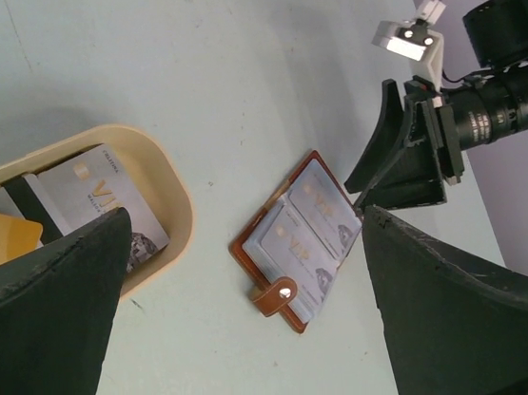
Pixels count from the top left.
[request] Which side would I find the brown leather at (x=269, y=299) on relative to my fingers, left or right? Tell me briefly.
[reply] From what I can see, right.
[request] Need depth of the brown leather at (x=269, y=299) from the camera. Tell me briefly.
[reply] I'd estimate 33.2 cm.
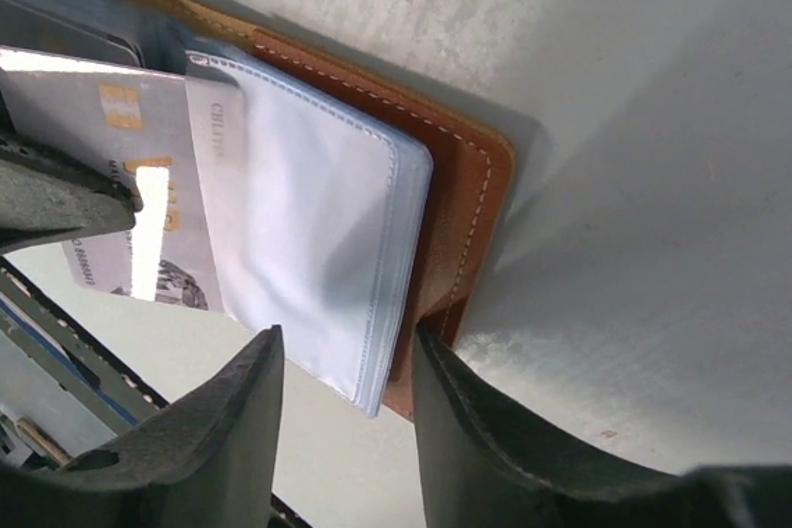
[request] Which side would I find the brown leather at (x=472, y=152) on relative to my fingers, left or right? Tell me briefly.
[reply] From what I can see, right.
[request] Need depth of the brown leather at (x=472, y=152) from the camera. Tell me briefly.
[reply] I'd estimate 10.6 cm.
